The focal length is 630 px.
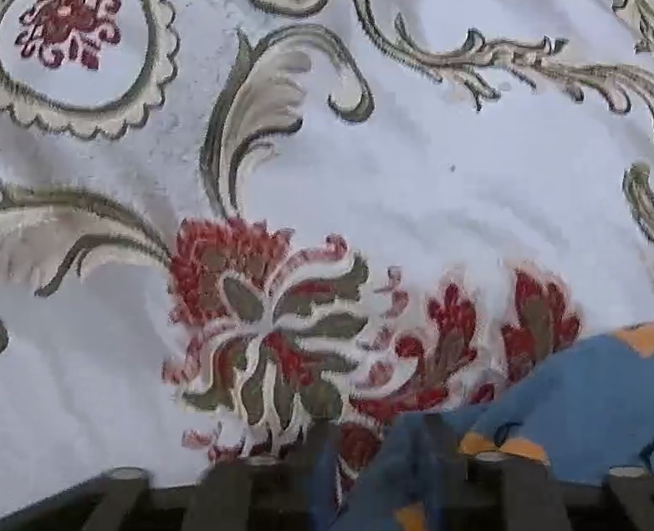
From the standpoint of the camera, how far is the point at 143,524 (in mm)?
84

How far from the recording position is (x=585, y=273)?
0.614ft

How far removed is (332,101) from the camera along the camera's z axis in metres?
0.202

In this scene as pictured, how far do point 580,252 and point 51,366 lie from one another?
163 mm

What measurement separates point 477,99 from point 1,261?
6.66 inches

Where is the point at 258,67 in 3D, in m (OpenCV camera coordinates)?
(-0.022, -0.062, 0.188)

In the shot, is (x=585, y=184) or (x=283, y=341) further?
(x=585, y=184)

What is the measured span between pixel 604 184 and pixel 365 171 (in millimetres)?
84

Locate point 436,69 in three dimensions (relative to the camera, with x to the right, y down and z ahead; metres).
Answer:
(0.040, -0.073, 0.221)

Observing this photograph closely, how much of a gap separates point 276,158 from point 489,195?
0.071 meters

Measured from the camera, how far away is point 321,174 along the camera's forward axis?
0.195 meters

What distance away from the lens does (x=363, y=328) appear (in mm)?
178

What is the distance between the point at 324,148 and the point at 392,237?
3.7 centimetres

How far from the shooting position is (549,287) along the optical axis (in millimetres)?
184

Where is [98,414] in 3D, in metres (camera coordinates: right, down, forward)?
(-0.059, 0.037, 0.147)

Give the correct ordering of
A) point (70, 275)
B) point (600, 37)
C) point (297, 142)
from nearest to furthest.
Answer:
1. point (70, 275)
2. point (297, 142)
3. point (600, 37)

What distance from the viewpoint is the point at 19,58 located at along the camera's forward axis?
162 millimetres

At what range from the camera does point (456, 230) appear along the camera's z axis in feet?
0.634

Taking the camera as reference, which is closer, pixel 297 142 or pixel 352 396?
pixel 352 396

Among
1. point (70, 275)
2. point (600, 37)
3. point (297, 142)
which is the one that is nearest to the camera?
point (70, 275)

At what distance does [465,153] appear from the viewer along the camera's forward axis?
0.210 metres

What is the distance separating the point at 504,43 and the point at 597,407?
0.146m
